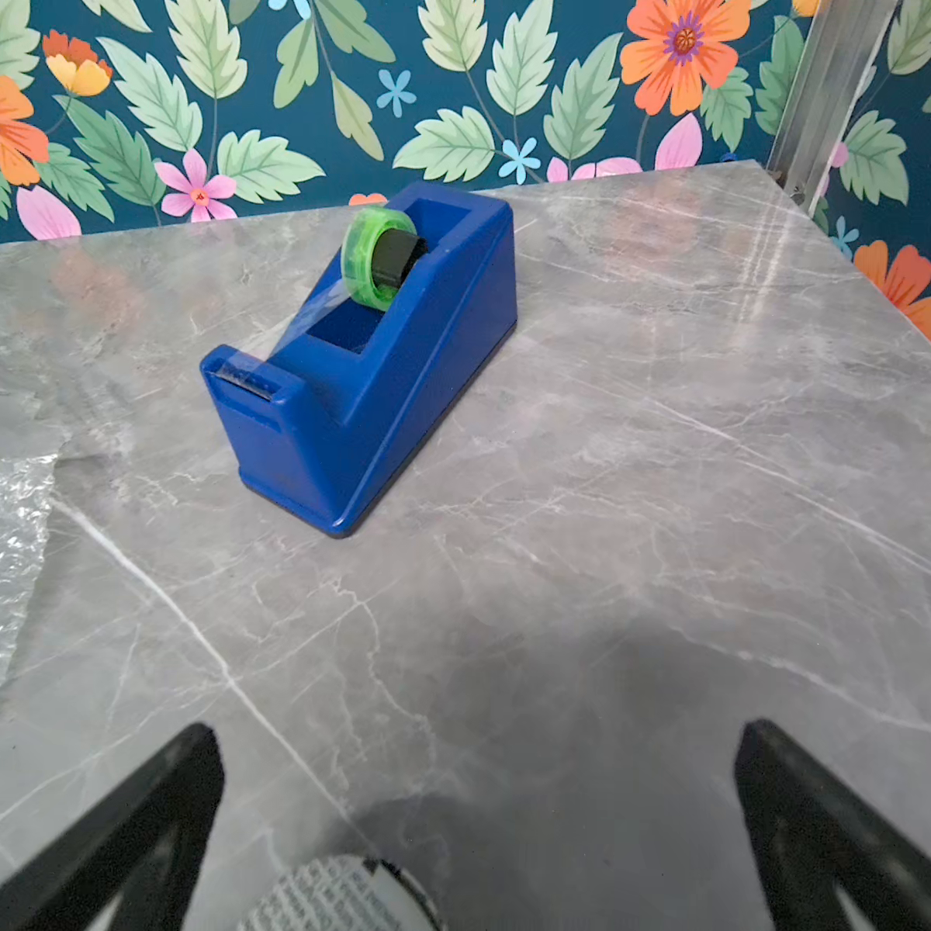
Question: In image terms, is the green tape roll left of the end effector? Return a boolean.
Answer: True

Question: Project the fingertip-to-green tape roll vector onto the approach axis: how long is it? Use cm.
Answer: Around 16.4 centimetres.

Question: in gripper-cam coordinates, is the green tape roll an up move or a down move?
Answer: Up.

